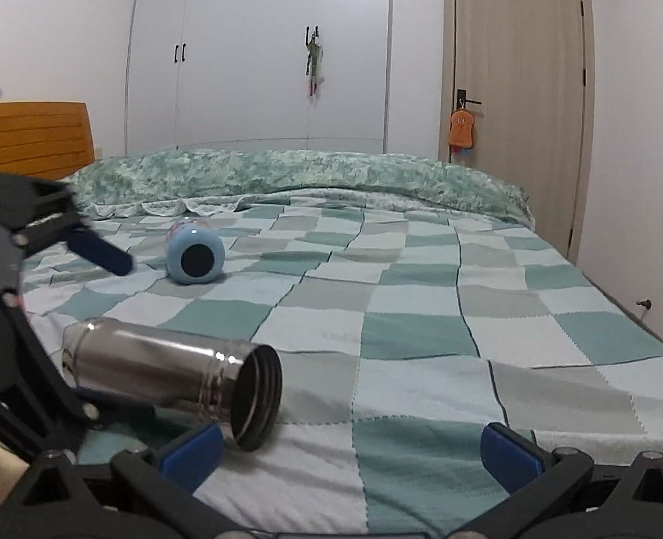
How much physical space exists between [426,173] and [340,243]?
497 mm

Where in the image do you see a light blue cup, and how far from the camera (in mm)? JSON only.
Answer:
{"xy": [194, 258], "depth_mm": 506}

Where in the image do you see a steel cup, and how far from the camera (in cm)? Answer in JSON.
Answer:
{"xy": [170, 372], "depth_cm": 19.5}

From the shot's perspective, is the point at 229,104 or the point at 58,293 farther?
the point at 229,104

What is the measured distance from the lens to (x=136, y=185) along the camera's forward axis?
1225 mm

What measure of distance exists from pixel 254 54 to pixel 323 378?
2356 millimetres

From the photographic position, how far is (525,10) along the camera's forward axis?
70.36 inches

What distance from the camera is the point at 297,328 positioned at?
1.224 ft

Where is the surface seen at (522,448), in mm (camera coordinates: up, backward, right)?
(-48, -94, 53)

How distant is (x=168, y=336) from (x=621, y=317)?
0.437 metres

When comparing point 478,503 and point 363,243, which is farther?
point 363,243

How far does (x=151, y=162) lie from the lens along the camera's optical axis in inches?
52.24

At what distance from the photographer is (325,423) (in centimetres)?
22.9

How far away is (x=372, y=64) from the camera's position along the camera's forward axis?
6.728 ft

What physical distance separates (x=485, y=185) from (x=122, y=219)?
103.8 cm

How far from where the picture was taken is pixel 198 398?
7.39 inches

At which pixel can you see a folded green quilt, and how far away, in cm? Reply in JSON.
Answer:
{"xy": [298, 174], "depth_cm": 111.9}

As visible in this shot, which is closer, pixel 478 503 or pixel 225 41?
pixel 478 503

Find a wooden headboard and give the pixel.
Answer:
[31,138]

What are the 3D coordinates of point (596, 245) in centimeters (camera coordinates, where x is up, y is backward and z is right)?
(19.1, -191.8, 150.3)

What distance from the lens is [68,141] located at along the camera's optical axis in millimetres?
1781
